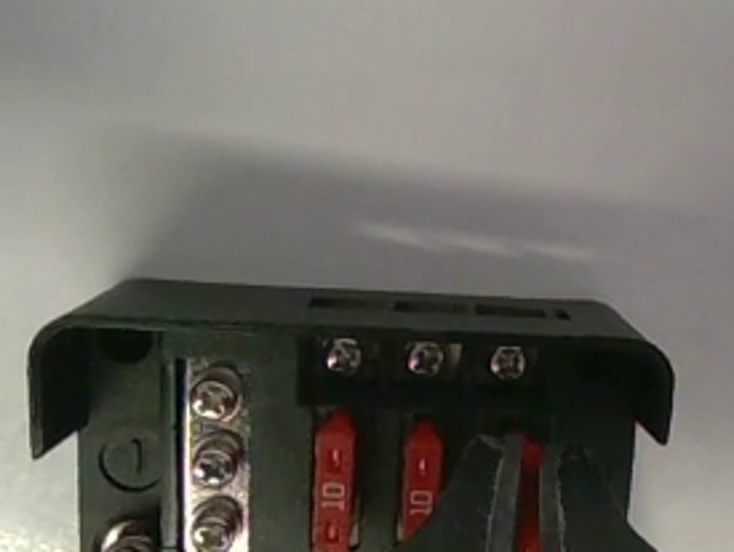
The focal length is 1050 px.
[request] Estimate how far from the lens the spot at pixel (302, 116) is. Tell me briefly.
[reply] The distance from the camera to the spot at pixel (302, 116) is 175 millimeters.
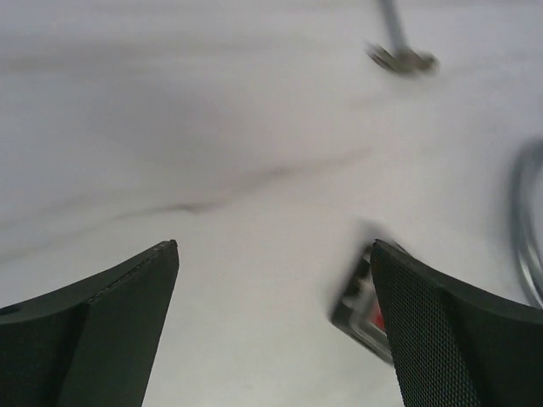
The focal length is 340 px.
[request] Estimate how far from the lens the spot at pixel (436, 306) is. Tell me briefly.
[reply] The distance from the camera to the spot at pixel (436, 306) is 82 millimeters.
